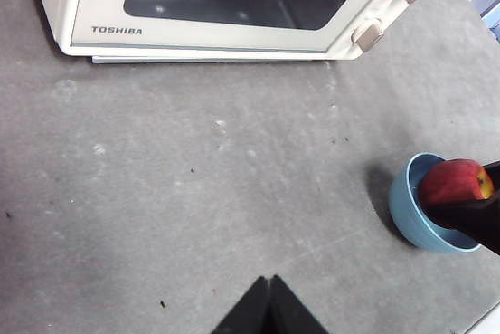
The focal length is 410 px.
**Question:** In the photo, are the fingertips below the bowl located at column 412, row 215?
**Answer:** Yep.

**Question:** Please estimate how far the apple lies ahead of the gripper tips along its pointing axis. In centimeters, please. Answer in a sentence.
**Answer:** The forward offset of the apple from the gripper's fingertips along the gripper's pointing direction is 31.0 centimetres.

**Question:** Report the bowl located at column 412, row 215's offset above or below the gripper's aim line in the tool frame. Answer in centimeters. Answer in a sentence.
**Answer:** The gripper's vertical error to the bowl located at column 412, row 215, expressed in its own frame, is 10.6 centimetres down.

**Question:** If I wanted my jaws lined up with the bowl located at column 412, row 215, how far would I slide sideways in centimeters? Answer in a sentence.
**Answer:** Measured left/right from the fingertips, the bowl sits 14.7 centimetres to the right.

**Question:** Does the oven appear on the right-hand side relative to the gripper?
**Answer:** Nope

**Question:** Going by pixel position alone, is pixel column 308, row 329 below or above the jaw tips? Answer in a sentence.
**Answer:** In the image, pixel column 308, row 329 is below the jaw tips.

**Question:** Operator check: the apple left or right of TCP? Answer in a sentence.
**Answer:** With respect to the fingers, the apple is located on the right.

